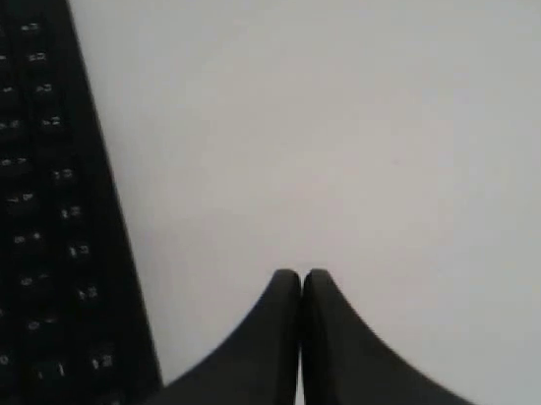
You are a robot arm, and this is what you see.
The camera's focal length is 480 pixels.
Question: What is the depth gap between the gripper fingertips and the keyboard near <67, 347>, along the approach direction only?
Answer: 6.5 cm or so.

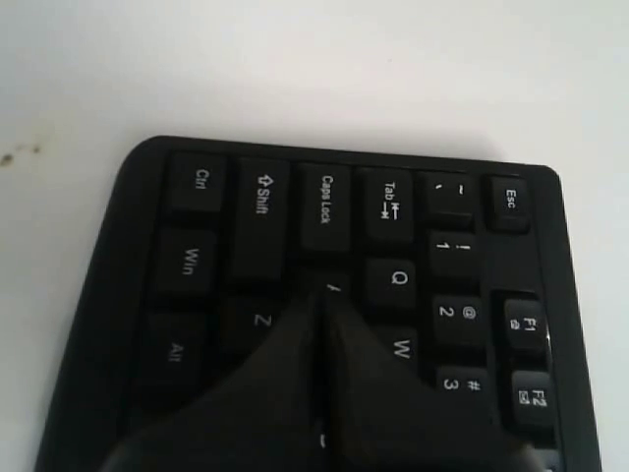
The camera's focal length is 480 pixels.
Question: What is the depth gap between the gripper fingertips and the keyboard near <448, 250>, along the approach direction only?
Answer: 2.9 cm or so.

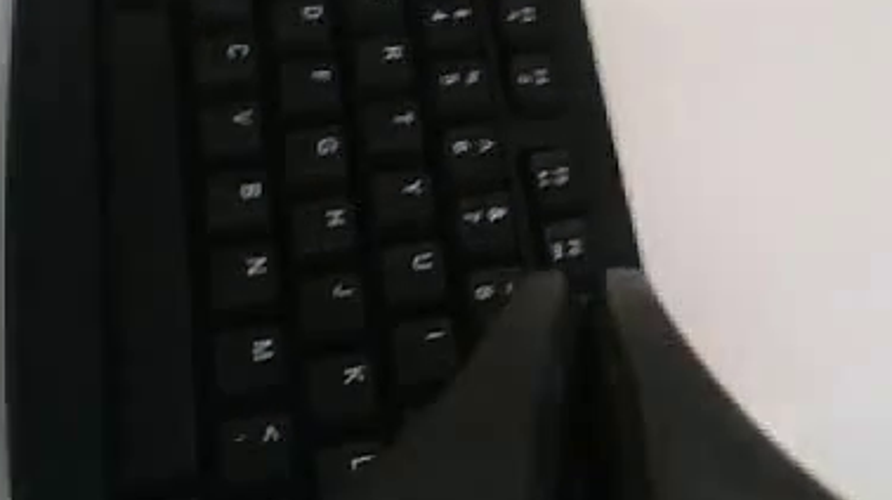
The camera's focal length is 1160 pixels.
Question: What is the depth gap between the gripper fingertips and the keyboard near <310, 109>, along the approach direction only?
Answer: 17.0 cm or so.

